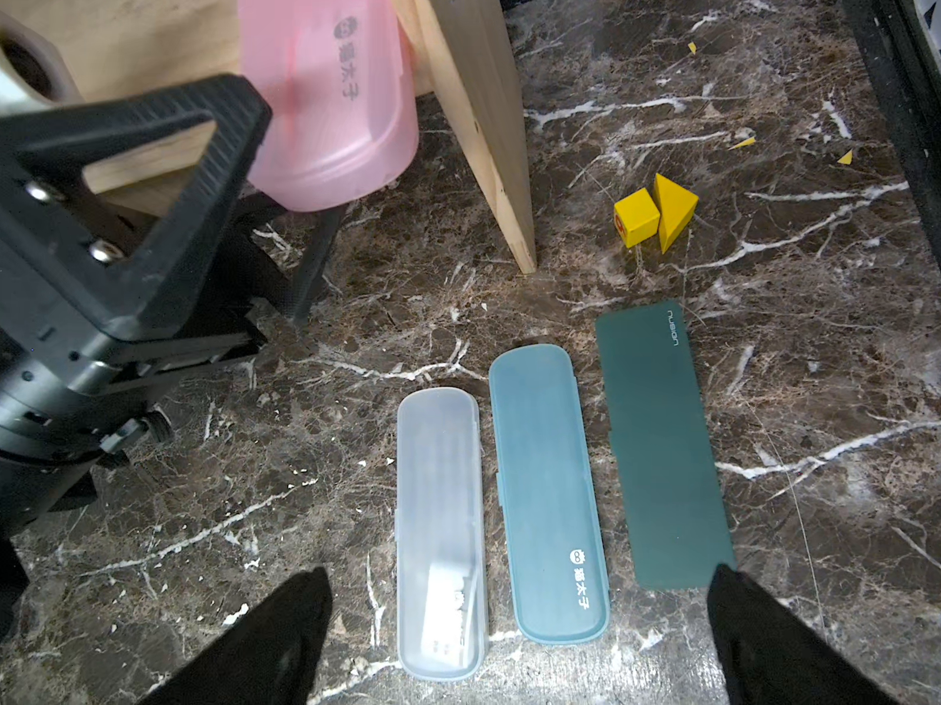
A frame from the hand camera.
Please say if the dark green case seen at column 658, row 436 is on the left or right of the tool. Right.
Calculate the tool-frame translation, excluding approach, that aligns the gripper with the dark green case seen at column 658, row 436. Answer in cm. 10.9 cm right / 9.5 cm down.
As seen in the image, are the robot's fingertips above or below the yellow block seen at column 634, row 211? Below.
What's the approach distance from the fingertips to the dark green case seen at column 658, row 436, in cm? 18.5 cm.
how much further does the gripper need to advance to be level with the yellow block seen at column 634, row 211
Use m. 0.291 m.
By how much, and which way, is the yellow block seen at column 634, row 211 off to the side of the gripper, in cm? 10.0 cm right.
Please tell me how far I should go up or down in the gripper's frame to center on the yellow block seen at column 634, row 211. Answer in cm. 4.4 cm up.
